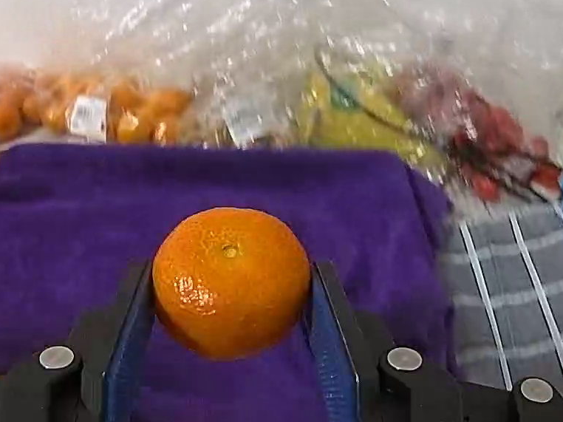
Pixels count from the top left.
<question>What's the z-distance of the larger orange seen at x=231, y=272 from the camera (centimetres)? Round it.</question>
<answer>10</answer>
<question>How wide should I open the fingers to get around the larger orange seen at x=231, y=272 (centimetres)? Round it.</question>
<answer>4</answer>
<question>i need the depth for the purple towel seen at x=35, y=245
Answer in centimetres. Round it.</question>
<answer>32</answer>
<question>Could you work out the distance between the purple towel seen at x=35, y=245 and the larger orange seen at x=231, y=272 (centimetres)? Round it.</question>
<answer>26</answer>
